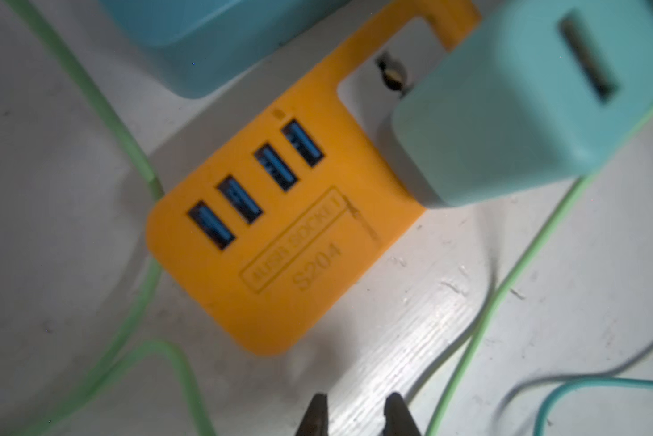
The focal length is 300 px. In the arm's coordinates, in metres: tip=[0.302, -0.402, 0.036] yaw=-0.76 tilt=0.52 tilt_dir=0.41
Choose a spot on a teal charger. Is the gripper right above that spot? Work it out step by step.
Teal charger: at (522, 112)
Where the gripper would land: (344, 378)
Gap right in the picture ~ 0.019 m
Gap up in the picture ~ 0.071 m
Picture right, in the arm's axes = (cos(yaw), sin(yaw)) = (cos(-0.76), sin(-0.76)) = (0.725, -0.689)
Picture up, in the arm's axes = (-sin(yaw), cos(yaw)) = (0.689, 0.725)
Move = gap right * picture right + gap up * picture up = 0.019 * (0.725, -0.689) + 0.071 * (0.689, 0.725) = (0.063, 0.038) m
New position = tip + move = (0.302, -0.402) + (0.063, 0.038) = (0.365, -0.364) m
Distance to move = sqrt(0.063**2 + 0.038**2) = 0.074 m
Lined up (within 0.02 m)? 0.074 >= 0.02, so no
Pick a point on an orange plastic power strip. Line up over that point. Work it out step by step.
Orange plastic power strip: at (266, 273)
Where the gripper would land: (344, 378)
Gap right in the picture ~ -0.027 m
Gap up in the picture ~ 0.041 m
Picture right, in the arm's axes = (cos(yaw), sin(yaw)) = (cos(-0.76), sin(-0.76)) = (0.725, -0.689)
Picture up, in the arm's axes = (-sin(yaw), cos(yaw)) = (0.689, 0.725)
Move = gap right * picture right + gap up * picture up = -0.027 * (0.725, -0.689) + 0.041 * (0.689, 0.725) = (0.009, 0.048) m
New position = tip + move = (0.302, -0.402) + (0.009, 0.048) = (0.311, -0.354) m
Distance to move = sqrt(0.009**2 + 0.048**2) = 0.049 m
Lined up before the move (within 0.02 m)? 0.049 >= 0.02, so no
